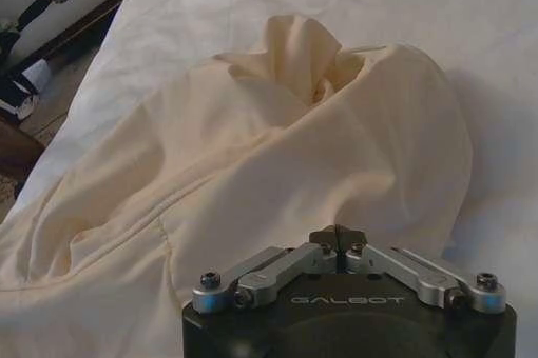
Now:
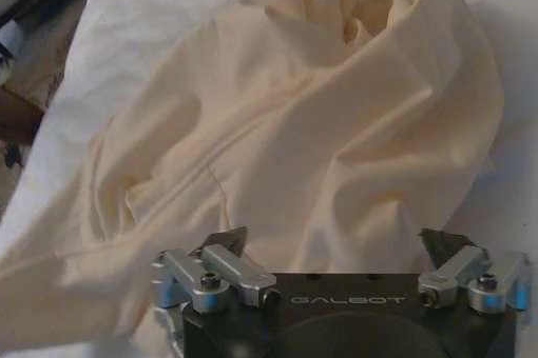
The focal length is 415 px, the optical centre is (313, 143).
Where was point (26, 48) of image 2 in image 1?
[51, 86]
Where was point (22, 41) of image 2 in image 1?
[48, 79]
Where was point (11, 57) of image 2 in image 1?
[36, 93]
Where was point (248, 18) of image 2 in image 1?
[216, 74]
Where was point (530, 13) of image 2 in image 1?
[498, 83]
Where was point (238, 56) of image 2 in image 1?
[206, 110]
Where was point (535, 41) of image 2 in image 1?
[502, 111]
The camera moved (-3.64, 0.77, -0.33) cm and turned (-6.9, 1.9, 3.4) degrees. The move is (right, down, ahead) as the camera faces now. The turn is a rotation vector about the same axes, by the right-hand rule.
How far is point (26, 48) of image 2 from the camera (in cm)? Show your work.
Match in image 1: (51, 86)
Lens distortion: small
Corrected for the turn = (51, 86) rotated by (6.9, -1.9, -3.4) degrees = (21, 49)
Shift in x = 21 - 26 = -5 px, too small to triangulate
Depth ≈ 314.6 cm
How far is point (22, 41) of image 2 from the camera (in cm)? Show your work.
Match in image 1: (48, 79)
Lens distortion: small
Corrected for the turn = (48, 79) rotated by (6.9, -1.9, -3.4) degrees = (16, 42)
Shift in x = 16 - 22 = -6 px, too small to triangulate
Depth ≈ 330.5 cm
